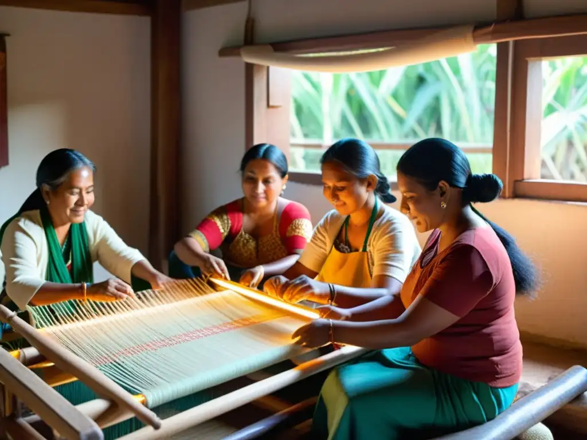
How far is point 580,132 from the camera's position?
3805mm

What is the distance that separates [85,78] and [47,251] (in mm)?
1989

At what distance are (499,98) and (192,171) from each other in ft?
7.32

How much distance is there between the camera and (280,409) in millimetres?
2455

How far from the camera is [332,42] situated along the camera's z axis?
3.35 m

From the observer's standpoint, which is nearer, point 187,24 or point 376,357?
point 376,357

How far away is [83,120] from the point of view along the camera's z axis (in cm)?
411

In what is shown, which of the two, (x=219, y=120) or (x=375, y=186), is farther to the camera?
(x=219, y=120)

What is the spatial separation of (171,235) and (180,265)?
4.85 ft

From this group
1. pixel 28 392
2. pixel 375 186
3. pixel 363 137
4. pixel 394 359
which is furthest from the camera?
pixel 363 137

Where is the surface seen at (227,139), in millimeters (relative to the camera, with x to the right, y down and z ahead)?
(-420, -511, 4078)

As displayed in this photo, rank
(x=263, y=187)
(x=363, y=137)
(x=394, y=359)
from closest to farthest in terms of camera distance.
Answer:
1. (x=394, y=359)
2. (x=263, y=187)
3. (x=363, y=137)

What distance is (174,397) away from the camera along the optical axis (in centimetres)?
146

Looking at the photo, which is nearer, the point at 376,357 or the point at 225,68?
the point at 376,357

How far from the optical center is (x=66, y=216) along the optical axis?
244 cm

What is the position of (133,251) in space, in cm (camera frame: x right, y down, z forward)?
(-65, 13, 262)

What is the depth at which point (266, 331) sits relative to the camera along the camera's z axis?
1.82m

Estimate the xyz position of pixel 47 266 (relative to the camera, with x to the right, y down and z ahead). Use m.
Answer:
(-0.93, 0.17, 2.42)

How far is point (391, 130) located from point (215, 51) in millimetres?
1751

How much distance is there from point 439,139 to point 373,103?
11.8 feet

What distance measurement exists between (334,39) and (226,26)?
0.95 meters

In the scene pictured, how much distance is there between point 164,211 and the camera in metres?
4.33

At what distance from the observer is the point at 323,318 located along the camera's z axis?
1711 mm
